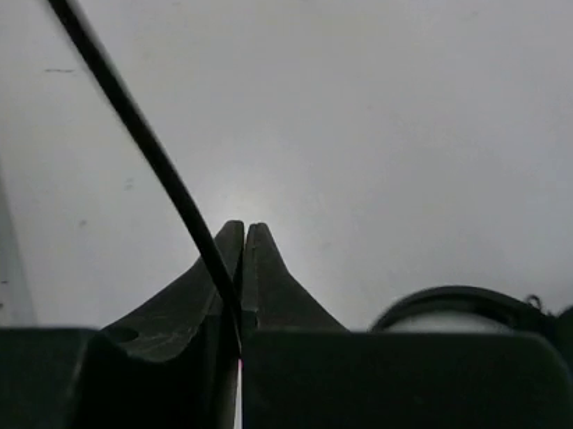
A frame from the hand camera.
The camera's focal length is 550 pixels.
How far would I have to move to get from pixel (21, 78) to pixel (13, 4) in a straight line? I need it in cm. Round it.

Around 9 centimeters.

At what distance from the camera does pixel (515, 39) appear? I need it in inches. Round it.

Around 16 inches.

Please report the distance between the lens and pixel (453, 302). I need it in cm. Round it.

Around 32 centimeters.

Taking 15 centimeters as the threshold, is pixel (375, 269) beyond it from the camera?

Yes.

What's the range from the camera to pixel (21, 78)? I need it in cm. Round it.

Around 42 centimeters.

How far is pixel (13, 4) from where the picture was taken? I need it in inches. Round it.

Around 18 inches.

